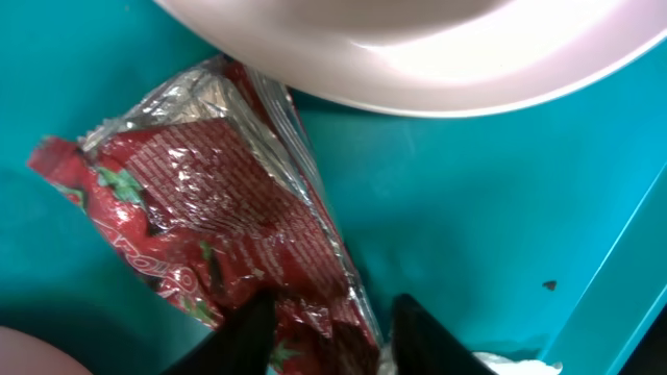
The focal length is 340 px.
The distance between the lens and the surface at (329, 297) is 3.4 inches.
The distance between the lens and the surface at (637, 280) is 4.8 inches.
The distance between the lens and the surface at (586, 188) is 4.7 inches.
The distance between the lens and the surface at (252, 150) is 2.9 inches.
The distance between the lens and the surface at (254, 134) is 2.9 inches.
